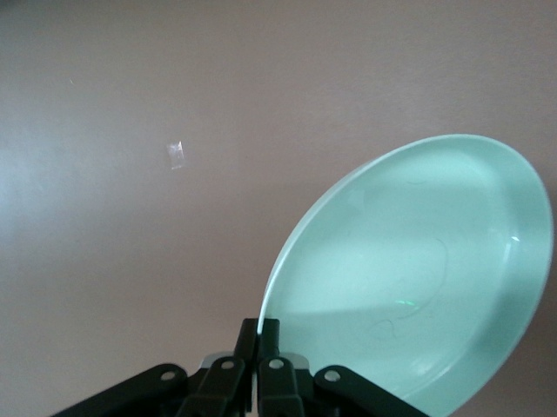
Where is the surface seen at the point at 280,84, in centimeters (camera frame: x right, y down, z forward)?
(-0.1, -12.9, 34.0)

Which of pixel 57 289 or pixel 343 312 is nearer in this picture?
pixel 343 312

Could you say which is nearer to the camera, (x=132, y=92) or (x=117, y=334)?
(x=132, y=92)

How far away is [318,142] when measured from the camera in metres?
0.334

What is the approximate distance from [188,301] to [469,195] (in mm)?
374

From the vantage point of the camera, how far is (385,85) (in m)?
0.298

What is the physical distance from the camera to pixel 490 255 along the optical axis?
0.632 feet

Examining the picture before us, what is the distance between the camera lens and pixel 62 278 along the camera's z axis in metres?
0.564

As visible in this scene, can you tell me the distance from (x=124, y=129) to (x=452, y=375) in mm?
444

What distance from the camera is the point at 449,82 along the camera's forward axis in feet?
0.910

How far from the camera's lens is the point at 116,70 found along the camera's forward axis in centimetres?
42.9

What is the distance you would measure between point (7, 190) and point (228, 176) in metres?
0.466

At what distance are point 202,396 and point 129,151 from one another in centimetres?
41.5

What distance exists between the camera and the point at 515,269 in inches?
7.65

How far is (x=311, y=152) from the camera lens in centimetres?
33.9

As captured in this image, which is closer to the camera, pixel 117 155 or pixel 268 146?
pixel 268 146

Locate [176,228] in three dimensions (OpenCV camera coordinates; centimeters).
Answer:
(-13.5, 2.1, 43.3)
